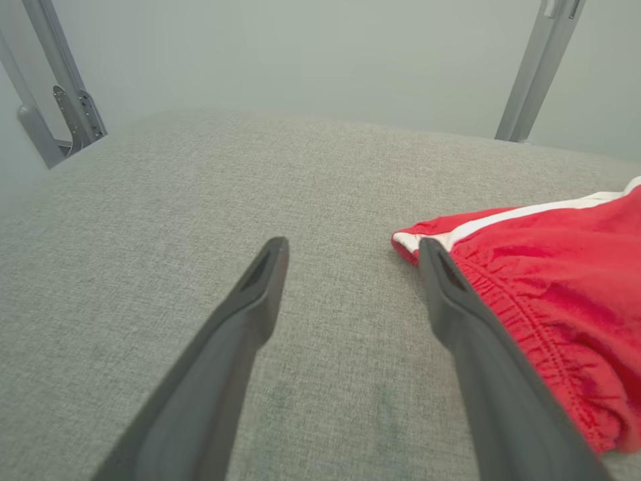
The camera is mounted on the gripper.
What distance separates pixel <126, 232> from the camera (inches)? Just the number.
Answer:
9
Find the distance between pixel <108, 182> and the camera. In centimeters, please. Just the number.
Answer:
27
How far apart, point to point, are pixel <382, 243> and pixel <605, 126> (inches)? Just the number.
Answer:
27
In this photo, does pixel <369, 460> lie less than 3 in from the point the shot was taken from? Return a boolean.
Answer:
False
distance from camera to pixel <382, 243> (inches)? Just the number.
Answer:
8
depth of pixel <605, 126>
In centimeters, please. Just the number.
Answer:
59
